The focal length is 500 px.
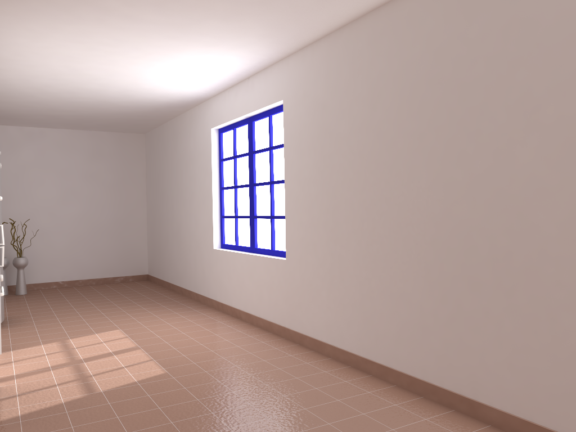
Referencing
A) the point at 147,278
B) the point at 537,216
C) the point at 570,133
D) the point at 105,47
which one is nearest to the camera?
the point at 570,133

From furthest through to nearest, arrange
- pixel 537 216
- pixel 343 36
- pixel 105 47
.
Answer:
1. pixel 105 47
2. pixel 343 36
3. pixel 537 216

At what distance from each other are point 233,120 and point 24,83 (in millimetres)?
2143

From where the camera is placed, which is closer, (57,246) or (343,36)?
(343,36)

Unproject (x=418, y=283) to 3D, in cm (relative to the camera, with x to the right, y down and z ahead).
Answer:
(81, 42, 307)

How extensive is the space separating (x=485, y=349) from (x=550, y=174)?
0.98 meters

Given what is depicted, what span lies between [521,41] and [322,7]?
1375 millimetres

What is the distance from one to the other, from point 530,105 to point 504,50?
0.33 metres

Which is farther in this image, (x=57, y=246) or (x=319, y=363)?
(x=57, y=246)

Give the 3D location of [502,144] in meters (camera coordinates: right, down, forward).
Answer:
(1.09, -0.37, 2.55)

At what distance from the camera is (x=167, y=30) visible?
3.68 meters

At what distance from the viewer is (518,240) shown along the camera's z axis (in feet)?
8.13

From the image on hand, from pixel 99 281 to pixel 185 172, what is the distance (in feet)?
8.94

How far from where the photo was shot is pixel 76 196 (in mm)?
7966

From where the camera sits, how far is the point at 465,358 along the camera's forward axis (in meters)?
2.78

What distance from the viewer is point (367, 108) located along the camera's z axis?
3.46m

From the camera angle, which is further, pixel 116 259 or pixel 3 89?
pixel 116 259

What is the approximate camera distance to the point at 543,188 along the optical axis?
236cm

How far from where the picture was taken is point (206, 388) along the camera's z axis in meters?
3.26

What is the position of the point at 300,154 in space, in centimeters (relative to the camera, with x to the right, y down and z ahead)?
(10, -52, 423)

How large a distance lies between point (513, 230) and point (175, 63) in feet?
10.7

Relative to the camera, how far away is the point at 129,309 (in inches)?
235

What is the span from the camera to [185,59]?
4.39 metres
